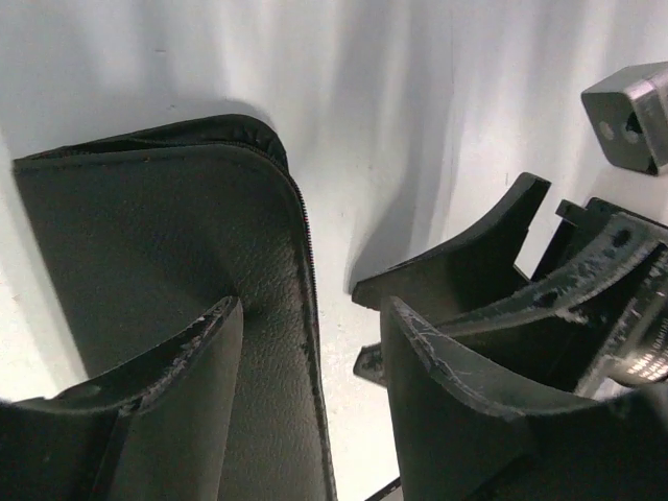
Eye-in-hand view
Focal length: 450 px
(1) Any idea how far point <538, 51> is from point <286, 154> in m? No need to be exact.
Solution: 0.22 metres
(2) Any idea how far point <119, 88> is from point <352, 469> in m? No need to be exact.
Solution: 0.28 metres
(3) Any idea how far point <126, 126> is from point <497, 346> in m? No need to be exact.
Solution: 0.16 metres
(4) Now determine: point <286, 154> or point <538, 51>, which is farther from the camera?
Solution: point <538, 51>
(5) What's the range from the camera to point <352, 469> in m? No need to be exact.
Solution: 0.32 metres
